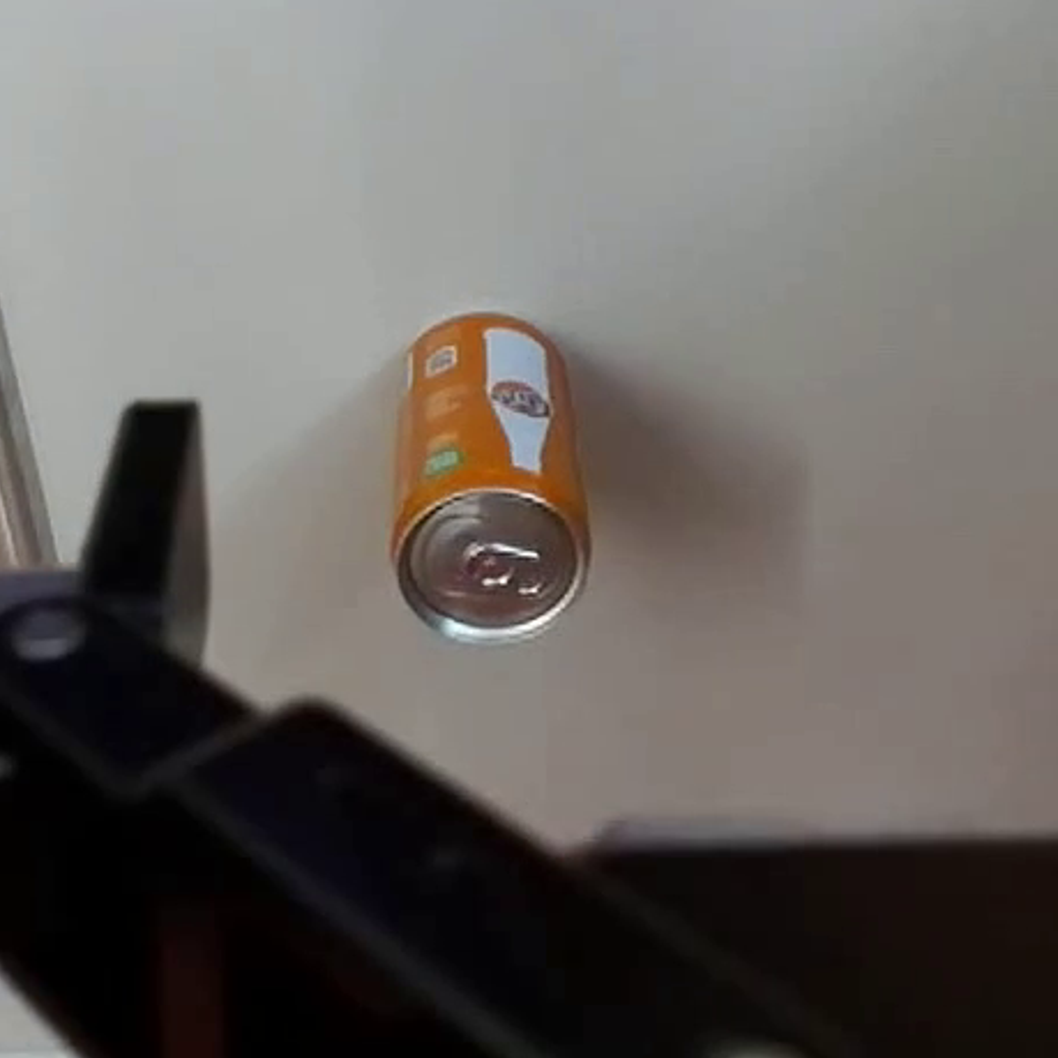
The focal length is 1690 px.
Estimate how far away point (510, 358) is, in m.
0.530
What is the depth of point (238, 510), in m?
0.591
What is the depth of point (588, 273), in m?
0.543
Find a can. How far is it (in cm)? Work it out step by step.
Position in the image: (494, 519)
Edges: (395, 478), (579, 478)
Size in pixels = 579 - 395 = 184 px
Real size ~ 5.3 cm
Depth = focal length * real size / size in pixels = 1690 * 5.3 / 184 = 48.7 cm
